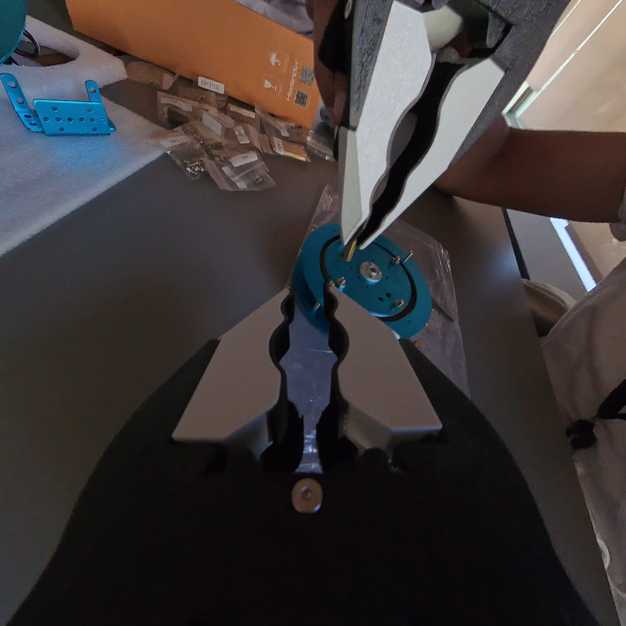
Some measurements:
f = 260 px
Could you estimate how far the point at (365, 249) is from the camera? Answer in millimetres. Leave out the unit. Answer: 233
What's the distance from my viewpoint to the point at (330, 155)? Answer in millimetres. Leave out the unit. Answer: 354
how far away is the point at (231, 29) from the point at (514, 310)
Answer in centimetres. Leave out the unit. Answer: 45.6
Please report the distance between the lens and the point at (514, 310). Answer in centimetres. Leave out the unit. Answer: 31.6
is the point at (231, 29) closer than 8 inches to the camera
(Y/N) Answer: N
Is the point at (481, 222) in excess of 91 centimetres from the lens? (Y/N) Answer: N
